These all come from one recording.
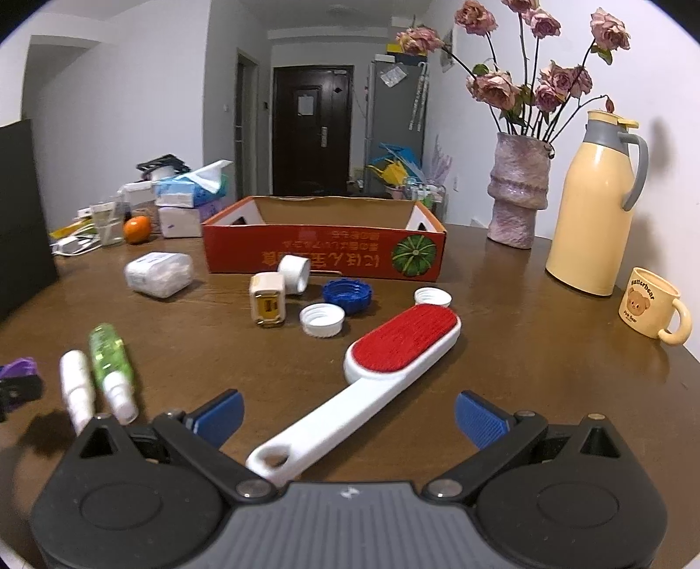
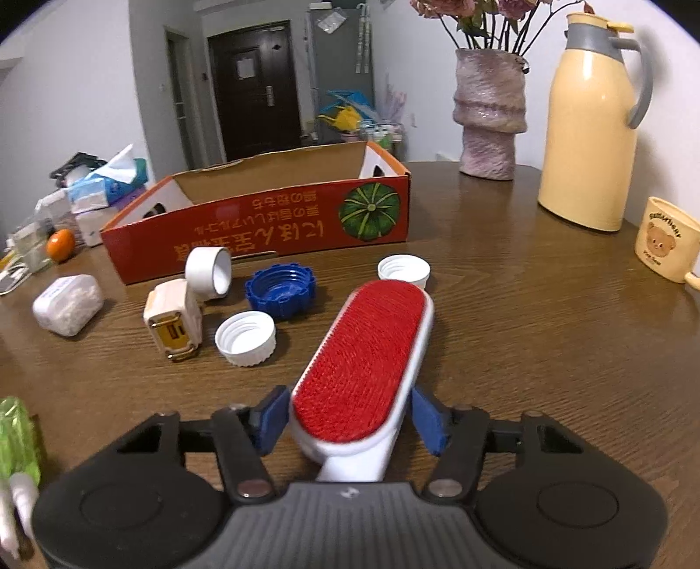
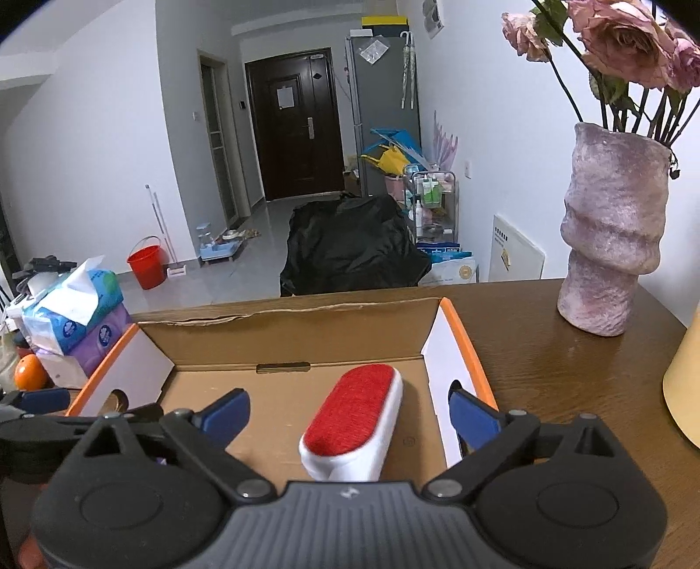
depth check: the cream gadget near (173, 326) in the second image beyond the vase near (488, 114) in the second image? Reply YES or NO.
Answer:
NO
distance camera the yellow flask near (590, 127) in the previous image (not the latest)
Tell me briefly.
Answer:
Roughly 27.1 centimetres.
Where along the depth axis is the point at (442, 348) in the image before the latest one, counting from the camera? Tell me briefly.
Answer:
20.6 centimetres from the camera.
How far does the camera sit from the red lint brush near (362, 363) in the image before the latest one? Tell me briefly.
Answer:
The depth is 14.7 centimetres.
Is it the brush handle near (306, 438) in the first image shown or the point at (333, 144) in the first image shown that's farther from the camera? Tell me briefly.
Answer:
The point at (333, 144) in the first image shown is more distant.
